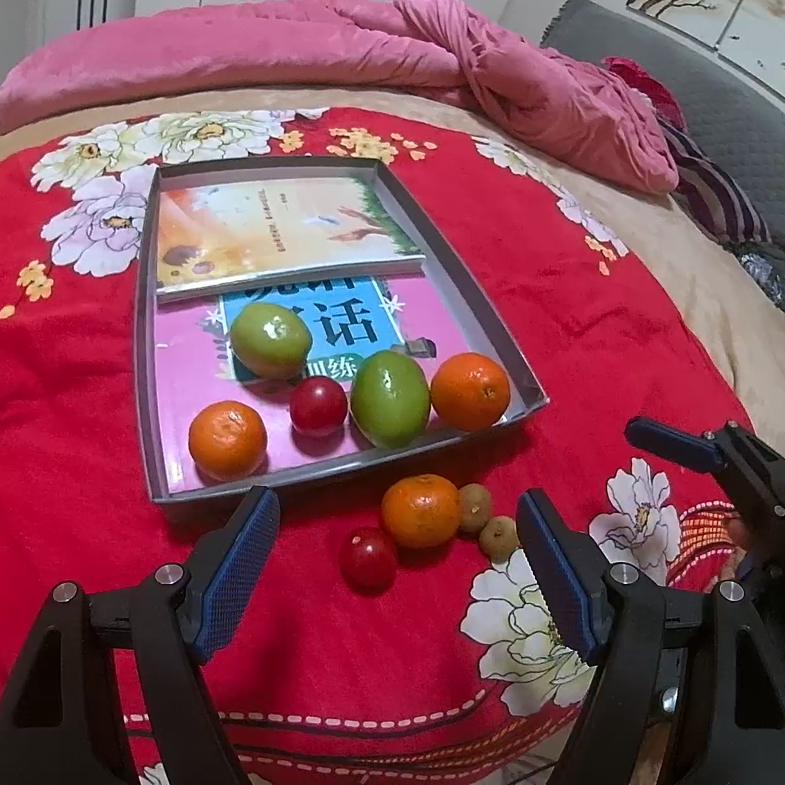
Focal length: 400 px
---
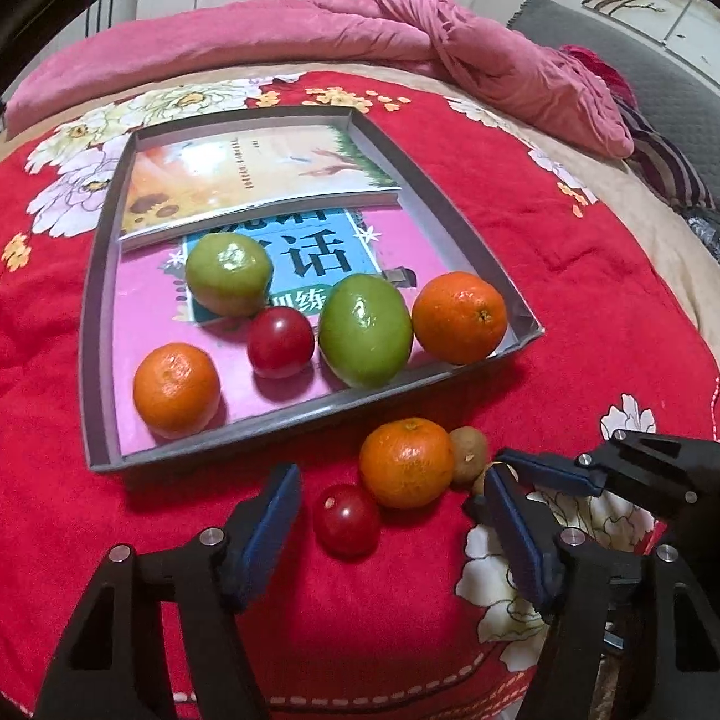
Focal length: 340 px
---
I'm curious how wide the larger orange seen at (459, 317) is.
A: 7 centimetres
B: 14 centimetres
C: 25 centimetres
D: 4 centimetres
D
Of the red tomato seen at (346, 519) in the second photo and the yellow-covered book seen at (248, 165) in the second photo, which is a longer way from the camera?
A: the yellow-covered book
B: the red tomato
A
